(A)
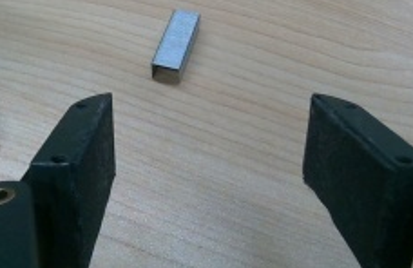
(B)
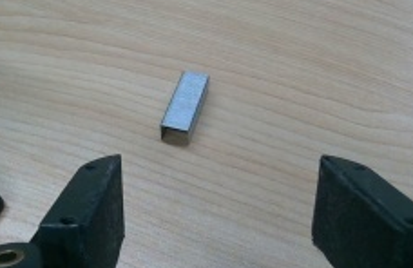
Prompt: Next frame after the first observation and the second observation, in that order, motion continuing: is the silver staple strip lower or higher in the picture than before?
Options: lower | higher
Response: lower

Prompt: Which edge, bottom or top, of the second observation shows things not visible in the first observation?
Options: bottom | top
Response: top

